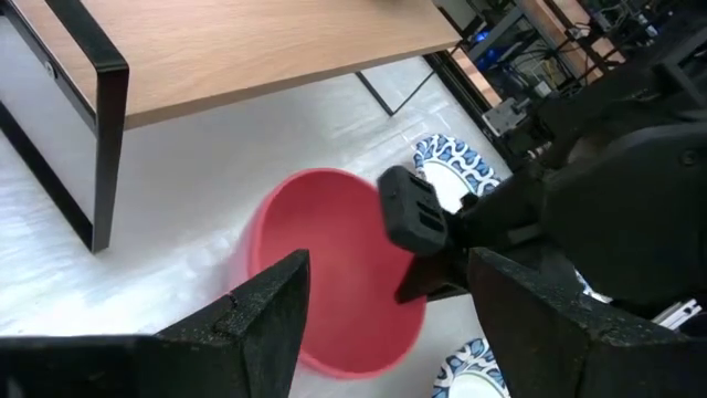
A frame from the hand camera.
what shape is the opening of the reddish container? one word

round

What's the camera depth reading for point x=338, y=309 (inches)? Return JSON.

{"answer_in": 12}

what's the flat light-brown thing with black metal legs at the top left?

a wooden shelf or small table

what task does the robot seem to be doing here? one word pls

tidying

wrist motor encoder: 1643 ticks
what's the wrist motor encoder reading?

1643 ticks

